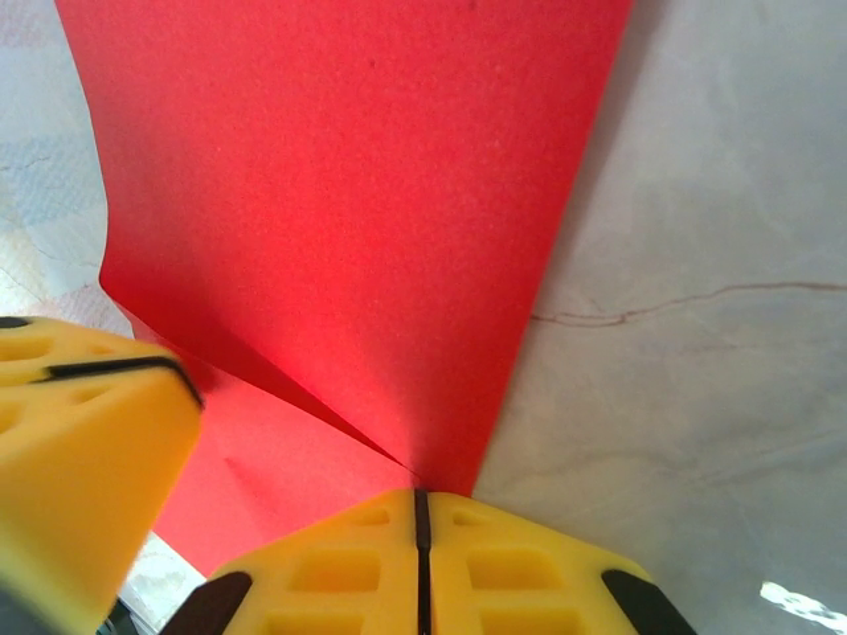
Q1. Move the end effector until it points at the paper seen at 357,199 — how far in each direction, sideways and vertical? Use centimetres.
A1. left by 1.0 cm; up by 5.6 cm

